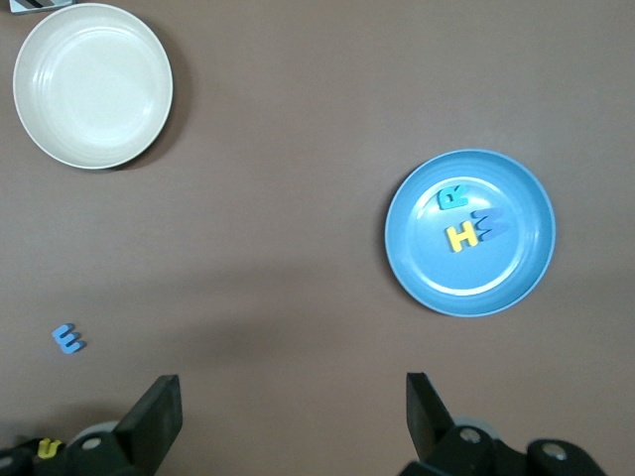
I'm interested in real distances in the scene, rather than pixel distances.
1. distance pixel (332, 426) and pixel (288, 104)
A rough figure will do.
415 millimetres.
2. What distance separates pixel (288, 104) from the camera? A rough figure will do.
479 millimetres.
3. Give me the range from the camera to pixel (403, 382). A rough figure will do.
486 millimetres.
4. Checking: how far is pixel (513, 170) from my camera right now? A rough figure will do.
452 millimetres.
